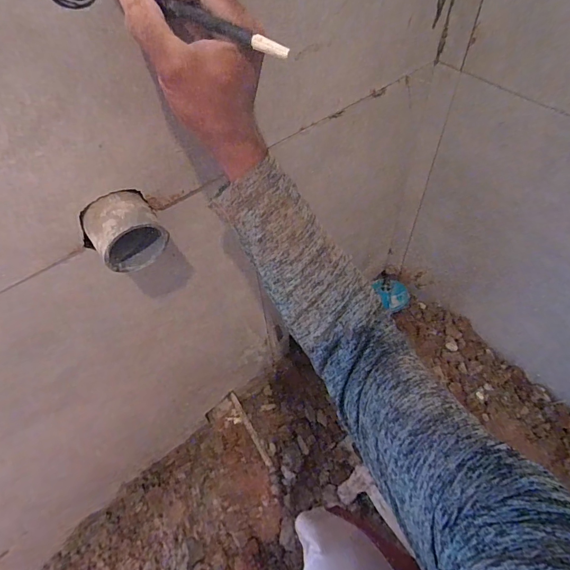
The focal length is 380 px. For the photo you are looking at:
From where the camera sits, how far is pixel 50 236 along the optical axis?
1.108 ft

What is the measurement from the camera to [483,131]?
57.2 cm

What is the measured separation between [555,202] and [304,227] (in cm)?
50.9

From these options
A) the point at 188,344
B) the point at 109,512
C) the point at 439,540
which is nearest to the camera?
the point at 439,540

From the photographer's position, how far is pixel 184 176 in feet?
1.259

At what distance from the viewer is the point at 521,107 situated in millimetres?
507

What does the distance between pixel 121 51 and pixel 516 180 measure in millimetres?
613

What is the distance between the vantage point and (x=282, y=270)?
1.109ft

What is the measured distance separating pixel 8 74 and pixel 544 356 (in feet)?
3.065

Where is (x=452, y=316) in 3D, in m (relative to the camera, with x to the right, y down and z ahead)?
(0.408, 0.066, 0.910)

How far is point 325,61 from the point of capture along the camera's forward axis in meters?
0.401

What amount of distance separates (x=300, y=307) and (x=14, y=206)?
9.39 inches

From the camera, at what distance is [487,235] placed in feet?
2.342

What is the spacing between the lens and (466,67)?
20.54 inches

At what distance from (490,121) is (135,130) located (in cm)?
53.4

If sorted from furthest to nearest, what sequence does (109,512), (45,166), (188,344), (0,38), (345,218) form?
(109,512)
(345,218)
(188,344)
(45,166)
(0,38)

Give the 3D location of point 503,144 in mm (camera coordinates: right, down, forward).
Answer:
(360, -233, 566)

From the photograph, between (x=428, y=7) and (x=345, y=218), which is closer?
(x=428, y=7)

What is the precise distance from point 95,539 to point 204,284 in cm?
53.4

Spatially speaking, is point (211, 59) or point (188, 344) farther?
point (188, 344)

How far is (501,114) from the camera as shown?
1.757 ft

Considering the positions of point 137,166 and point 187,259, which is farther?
point 187,259

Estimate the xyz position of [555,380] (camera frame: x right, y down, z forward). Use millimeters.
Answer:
(568, 190, 788)
